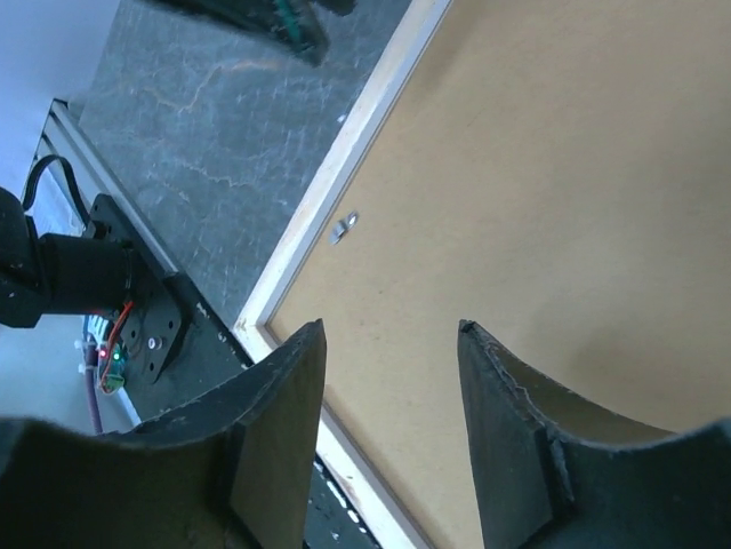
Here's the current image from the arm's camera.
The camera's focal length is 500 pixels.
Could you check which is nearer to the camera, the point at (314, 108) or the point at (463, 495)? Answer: The point at (463, 495).
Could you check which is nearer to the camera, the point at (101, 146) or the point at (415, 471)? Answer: The point at (415, 471).
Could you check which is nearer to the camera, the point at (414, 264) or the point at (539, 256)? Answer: The point at (539, 256).
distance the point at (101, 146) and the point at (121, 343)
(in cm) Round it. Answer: Approximately 21 cm.
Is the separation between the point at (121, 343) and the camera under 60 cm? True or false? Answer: True.
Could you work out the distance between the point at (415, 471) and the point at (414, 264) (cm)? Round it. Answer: Approximately 10 cm.
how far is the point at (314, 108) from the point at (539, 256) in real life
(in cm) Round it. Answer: Approximately 18 cm.
